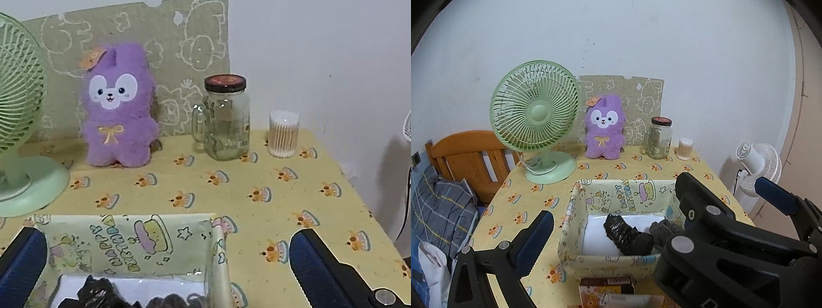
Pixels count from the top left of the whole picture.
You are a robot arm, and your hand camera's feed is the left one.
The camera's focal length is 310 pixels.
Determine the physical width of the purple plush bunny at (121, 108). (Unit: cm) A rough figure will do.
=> I'd put it at 13 cm.
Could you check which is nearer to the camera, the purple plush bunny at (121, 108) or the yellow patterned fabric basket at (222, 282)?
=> The yellow patterned fabric basket is nearer.
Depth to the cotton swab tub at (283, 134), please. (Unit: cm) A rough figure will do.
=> It's about 52 cm away.
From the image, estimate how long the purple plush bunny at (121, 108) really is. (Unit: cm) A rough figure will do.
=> I make the purple plush bunny at (121, 108) about 22 cm.
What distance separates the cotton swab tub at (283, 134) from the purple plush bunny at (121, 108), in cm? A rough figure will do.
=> About 29 cm.
